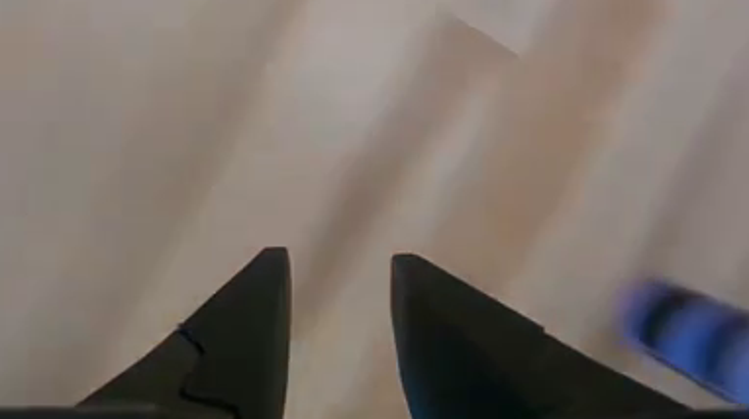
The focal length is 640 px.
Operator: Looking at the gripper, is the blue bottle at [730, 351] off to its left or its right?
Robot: Right
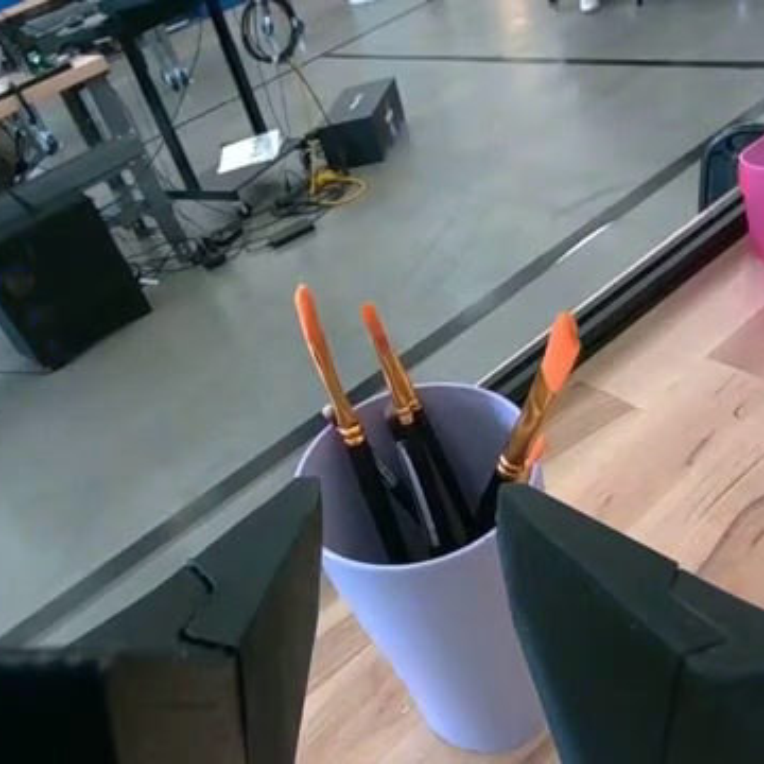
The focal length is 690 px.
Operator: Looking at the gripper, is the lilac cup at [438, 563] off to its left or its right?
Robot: Right
